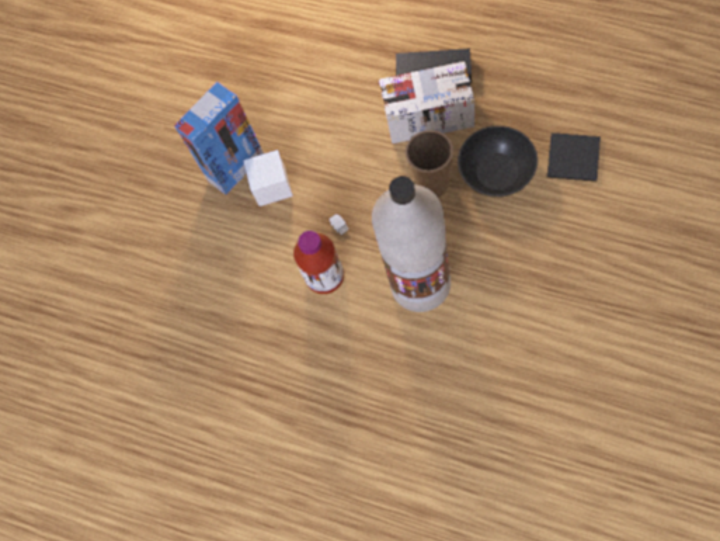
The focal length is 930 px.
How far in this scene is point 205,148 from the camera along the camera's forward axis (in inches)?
51.99

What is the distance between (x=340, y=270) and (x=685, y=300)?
1.602 feet

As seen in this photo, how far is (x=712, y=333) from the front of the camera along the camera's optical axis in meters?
1.26

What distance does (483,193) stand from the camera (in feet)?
4.41

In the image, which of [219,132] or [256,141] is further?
[256,141]

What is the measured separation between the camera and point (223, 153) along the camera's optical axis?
4.485 feet

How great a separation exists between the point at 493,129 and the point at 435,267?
0.30m

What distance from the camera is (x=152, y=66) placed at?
1551mm

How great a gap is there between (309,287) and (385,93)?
310 mm

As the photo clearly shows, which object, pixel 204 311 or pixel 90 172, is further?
pixel 90 172

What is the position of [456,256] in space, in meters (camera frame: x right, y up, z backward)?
(0.142, 0.021, -1.355)

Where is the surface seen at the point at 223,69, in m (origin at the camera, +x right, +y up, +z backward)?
(-0.224, 0.331, -1.531)

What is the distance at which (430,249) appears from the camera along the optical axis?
3.733 ft

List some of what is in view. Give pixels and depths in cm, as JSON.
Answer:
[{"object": "box", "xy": [428, 101], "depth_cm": 136.5}, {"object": "bottle", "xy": [319, 262], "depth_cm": 126.8}, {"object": "cube", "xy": [268, 177], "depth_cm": 138.3}, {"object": "cup", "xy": [430, 158], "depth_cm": 137.7}]

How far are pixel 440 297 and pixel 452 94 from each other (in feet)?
1.00

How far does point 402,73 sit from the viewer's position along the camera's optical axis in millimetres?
1450

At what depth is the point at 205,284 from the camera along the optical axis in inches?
54.78
